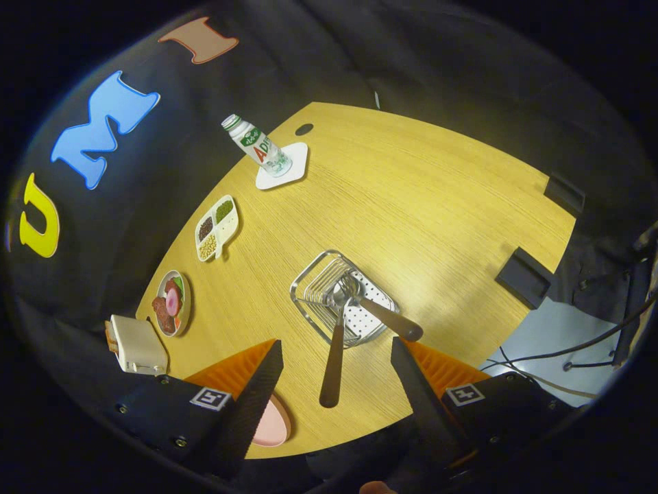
camera to the wooden table at pixel [428, 206] distance pls
A rough figure will do. Reply in plain English. 31 centimeters, roughly.
What's the spatial distance between the wooden table at pixel [428, 206] and the bottle at pixel [256, 145]? A rough figure will do. Reply in plain English. 37 centimeters or so.
From where the camera stands, is the spot at [155, 231] or the bottle at pixel [256, 145] closer? Reply in plain English. The bottle at pixel [256, 145], I think.
So is the spot at [420, 300] further from the camera than 60 centimeters, would you say? (Y/N) N.
How far are the spot at [155, 231] and the spot at [297, 119] from each other? A rough figure will do. Reply in plain English. Just about 66 centimeters.
Tell me the distance from the viewpoint to the spot at [502, 320]. A rough figure will do. Reply in plain English. Close to 19 centimeters.
So how far away from us is the spot at [480, 353] in this picture? A rough figure will do. Reply in plain English. I'd say 19 centimeters.
Which sits further from the lens, the spot at [416, 186] or the spot at [297, 119]? Reply in plain English. The spot at [297, 119], I'd say.
